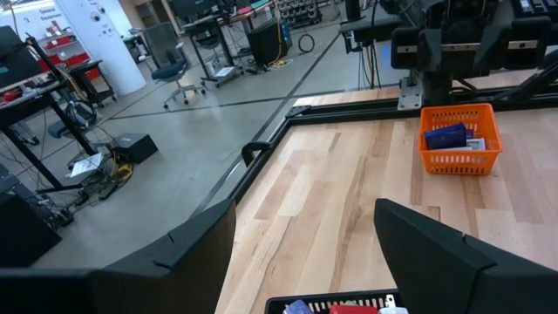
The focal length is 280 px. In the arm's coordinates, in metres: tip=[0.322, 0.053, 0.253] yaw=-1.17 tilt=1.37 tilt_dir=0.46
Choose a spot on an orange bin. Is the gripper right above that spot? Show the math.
Orange bin: pixel (445, 161)
Where the gripper would land: below the picture
Offset right in the picture ≈ 0.193 m
Offset up in the picture ≈ 0.300 m
Picture right, in the arm's axes = (cos(yaw), sin(yaw)) = (cos(-1.17), sin(-1.17)) = (0.390, -0.921)
Picture up, in the arm's axes = (-sin(yaw), cos(yaw)) = (0.921, 0.390)
Move = offset right * picture right + offset up * picture up = 0.193 * (0.390, -0.921) + 0.300 * (0.921, 0.390) = (0.352, -0.061) m
Target = tip + move = (0.322, 0.053) + (0.352, -0.061) = (0.674, -0.008) m
Length of the move = sqrt(0.352^2 + (-0.061)^2) = 0.357 m
Lined up (within 0.02 m)? 0.357 >= 0.02, so no
